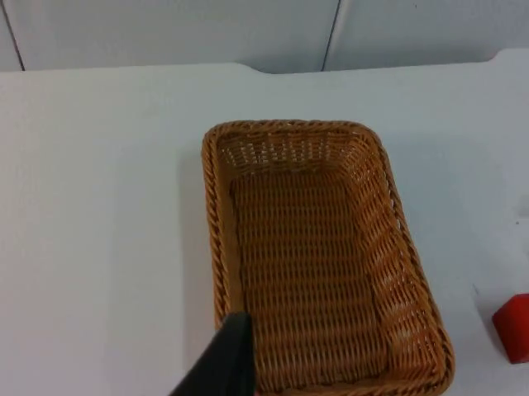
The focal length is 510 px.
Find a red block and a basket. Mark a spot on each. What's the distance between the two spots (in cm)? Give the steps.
Red block: at (511, 318), depth ≈ 46.7 cm
Basket: at (315, 255), depth ≈ 49.9 cm
Offset across the image ≈ 18.3 cm
Depth offset = 49.9 − 46.7 = 3.2 cm
Straight-line distance = √(offset across the image² + depth offset²) = √(18.3² + 3.2²) = 18.6 cm
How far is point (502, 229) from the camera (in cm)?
56.5
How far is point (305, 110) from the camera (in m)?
0.64
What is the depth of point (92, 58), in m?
0.63
